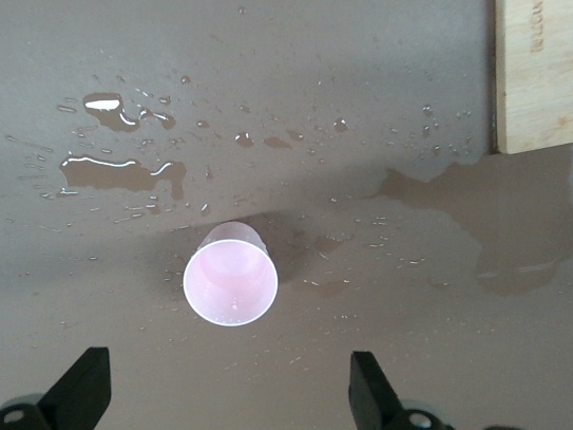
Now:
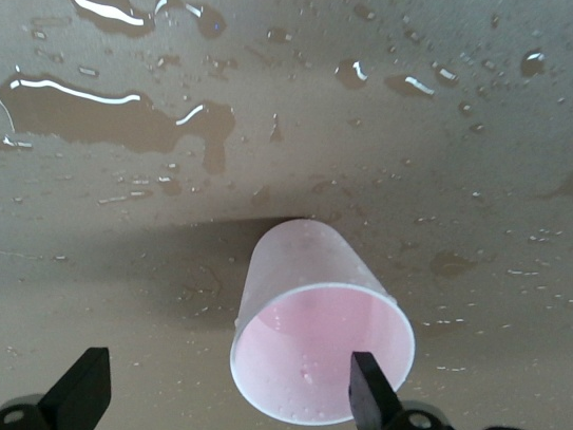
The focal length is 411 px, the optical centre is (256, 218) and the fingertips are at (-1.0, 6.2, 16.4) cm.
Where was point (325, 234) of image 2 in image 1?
[239, 225]
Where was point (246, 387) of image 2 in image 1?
[195, 304]
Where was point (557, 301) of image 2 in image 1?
[402, 262]
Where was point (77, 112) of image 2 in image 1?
[101, 172]
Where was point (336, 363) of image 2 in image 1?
[250, 298]
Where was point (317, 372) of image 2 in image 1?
[239, 304]
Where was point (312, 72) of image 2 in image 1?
[224, 140]
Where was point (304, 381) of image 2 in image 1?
[231, 308]
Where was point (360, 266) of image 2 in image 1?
[251, 238]
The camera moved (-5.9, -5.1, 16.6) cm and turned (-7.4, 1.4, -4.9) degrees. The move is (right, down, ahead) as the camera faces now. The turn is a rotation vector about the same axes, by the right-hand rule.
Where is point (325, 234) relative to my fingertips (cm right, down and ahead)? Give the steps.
Same point in image 1: (239, 225)
Lens distortion: small
With the camera's turn undone = (239, 225) rotated by (7.4, -1.4, 4.9) degrees = (231, 170)
Parallax in x = 231 - 325 = -94 px
Pixels from centre = 231 - 256 = -25 px
Depth = (focal length · move right - pixels from centre · move ahead) / parallax = (411 · (-5.9) - (-25) · 16.6) / (-94) = (-2424.9 - (-415)) / (-94) = -2009.9 / (-94) = 21.4 cm
Right of the camera = (x - centre x) · depth / focal length = (325 - 256) · 21.4 / 411 = 3.6 cm
Down from the camera = (y - centre y) · depth / focal length = (234 - 218) · 21.4 / 411 = 0.8 cm
Offset = (right, down, depth) - fingertips = (3.6, 0.8, 21.4) - (-1.0, 6.2, 16.4) = (4.6, -5.4, 5.0) cm
Between the fingers? no
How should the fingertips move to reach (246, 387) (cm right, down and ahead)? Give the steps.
Same point in image 1: (195, 304)
Lens distortion: small
With the camera's turn undone = (195, 304) rotated by (7.4, -1.4, 4.9) degrees = (181, 244)
Parallax in y = 244 - 387 = -143 px
Pixels from centre = 244 - 218 = 26 px
Depth = (focal length · move down - pixels from centre · move ahead) / parallax = (411 · (-5.1) - 26 · 16.6) / (-143) = (-2096.1 - 431.6) / (-143) = -2527.7 / (-143) = 17.7 cm
Right of the camera = (x - centre x) · depth / focal length = (246 - 256) · 17.7 / 411 = -0.4 cm
Down from the camera = (y - centre y) · depth / focal length = (387 - 218) · 17.7 / 411 = 7.3 cm
Offset = (right, down, depth) - fingertips = (-0.4, 7.3, 17.7) - (-1.0, 6.2, 16.4) = (0.6, 1.1, 1.3) cm
Between the fingers? maybe
